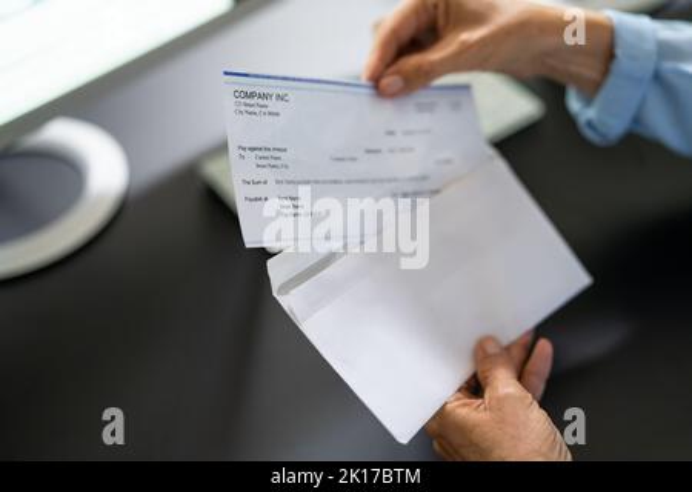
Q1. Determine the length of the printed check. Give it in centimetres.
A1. 15.1 centimeters

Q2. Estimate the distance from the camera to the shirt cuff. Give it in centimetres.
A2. 73.8 centimeters

